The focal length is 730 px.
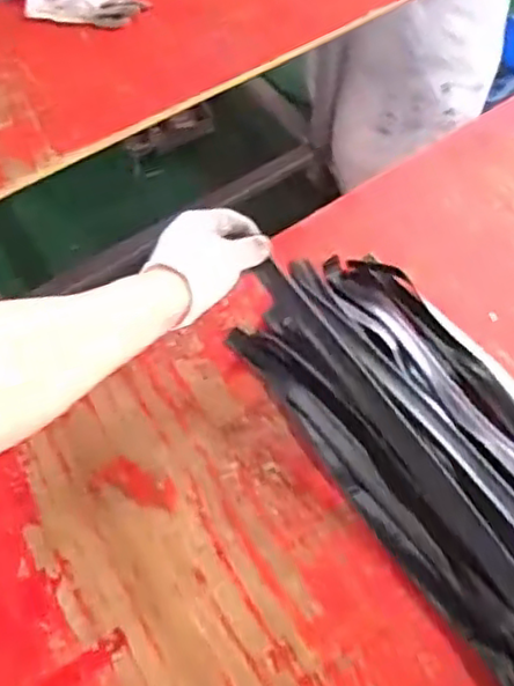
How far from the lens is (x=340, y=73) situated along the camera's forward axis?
149.8 centimetres

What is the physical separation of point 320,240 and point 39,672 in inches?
20.32

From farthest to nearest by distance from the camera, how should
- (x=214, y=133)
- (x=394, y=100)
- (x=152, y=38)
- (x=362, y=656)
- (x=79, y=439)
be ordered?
(x=214, y=133)
(x=394, y=100)
(x=152, y=38)
(x=79, y=439)
(x=362, y=656)

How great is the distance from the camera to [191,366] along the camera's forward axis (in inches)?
32.93

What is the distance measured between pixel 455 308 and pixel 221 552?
36.7 cm

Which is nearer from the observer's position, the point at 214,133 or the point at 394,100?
the point at 394,100

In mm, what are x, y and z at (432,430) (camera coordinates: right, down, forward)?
(172, 78, 760)

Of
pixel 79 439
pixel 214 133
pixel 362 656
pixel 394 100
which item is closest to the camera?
pixel 362 656

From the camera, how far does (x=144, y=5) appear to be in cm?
112.2

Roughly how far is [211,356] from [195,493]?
14.5 centimetres

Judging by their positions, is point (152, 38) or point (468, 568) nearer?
point (468, 568)

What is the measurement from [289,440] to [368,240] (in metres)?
0.27

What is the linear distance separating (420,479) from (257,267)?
0.25 meters

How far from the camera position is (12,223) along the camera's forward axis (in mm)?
1844

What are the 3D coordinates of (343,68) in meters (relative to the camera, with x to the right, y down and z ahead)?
(0.187, -0.588, 1.486)

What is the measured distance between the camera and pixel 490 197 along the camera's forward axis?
0.91 meters

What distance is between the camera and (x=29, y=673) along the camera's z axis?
2.342ft

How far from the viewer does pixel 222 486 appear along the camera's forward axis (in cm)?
77.8

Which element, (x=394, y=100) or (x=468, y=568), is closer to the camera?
(x=468, y=568)

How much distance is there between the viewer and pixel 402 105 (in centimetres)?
151.7

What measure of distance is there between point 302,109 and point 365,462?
1.25m

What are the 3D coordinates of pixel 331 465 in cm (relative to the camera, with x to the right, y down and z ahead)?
(7.4, 11.2, 77.6)

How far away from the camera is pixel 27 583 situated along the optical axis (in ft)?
2.44
